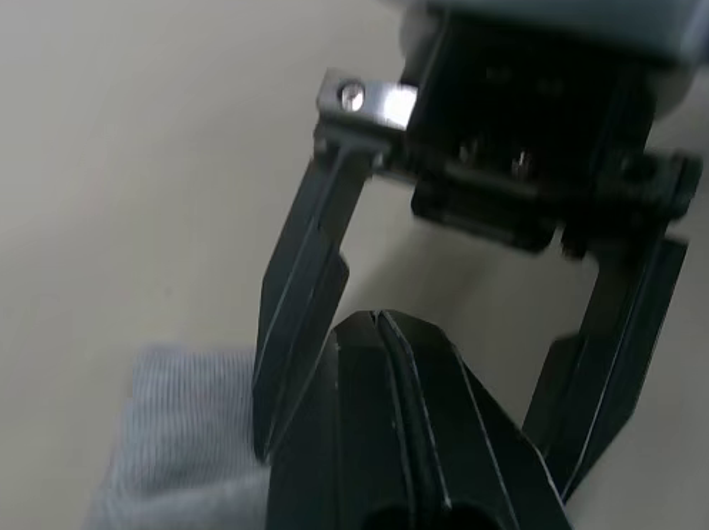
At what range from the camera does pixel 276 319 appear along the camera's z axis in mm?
113

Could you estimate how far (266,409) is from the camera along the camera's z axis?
0.354 ft

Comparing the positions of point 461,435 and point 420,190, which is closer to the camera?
point 461,435

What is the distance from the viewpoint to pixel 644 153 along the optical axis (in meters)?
0.11

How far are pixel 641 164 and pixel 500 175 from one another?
27 mm

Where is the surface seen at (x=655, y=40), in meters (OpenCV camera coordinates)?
(0.041, -0.031, 0.080)

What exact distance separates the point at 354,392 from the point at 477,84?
2.73 inches

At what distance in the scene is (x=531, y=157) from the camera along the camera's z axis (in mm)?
110

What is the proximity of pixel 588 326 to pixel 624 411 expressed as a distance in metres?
0.02

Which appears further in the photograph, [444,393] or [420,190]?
[420,190]

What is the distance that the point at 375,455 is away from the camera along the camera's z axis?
60 millimetres

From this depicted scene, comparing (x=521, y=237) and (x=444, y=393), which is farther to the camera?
(x=521, y=237)

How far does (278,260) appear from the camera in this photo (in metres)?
0.12

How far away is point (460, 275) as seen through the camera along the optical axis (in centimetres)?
17.6

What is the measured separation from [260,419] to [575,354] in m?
0.07

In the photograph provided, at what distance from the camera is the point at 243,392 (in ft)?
0.39

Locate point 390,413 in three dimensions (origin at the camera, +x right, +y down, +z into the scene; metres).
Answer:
(0.004, 0.017, 0.065)

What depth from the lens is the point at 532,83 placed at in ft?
0.35

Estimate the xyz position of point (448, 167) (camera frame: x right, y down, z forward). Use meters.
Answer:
(0.019, -0.020, 0.118)

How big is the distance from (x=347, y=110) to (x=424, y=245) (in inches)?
2.81
